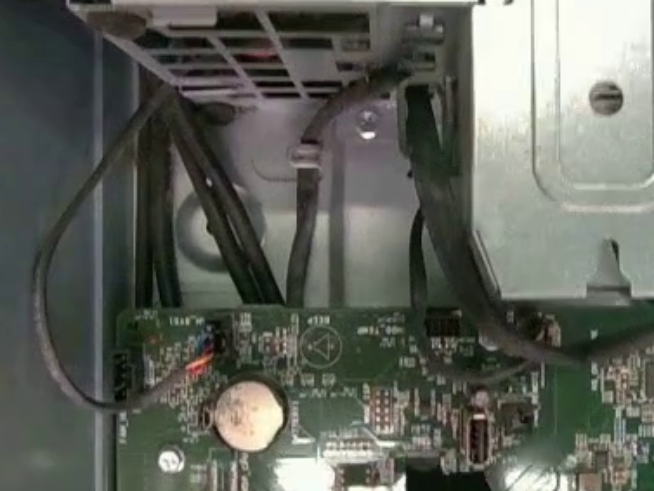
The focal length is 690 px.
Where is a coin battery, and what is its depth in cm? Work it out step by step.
Position in the image: (248, 412)
Edge pixels: (212, 410), (286, 419)
Size in the image = sqrt((286 - 212)**2 + (419 - 410)**2) = 75 px
Real size ~ 2.2 cm
Depth = focal length * real size / size in the image = 690 * 2.2 / 75 = 20.2 cm
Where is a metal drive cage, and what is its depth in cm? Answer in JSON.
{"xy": [597, 73], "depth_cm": 12.5}
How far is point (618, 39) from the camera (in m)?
0.125
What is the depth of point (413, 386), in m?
0.207
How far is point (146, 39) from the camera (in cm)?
14.8
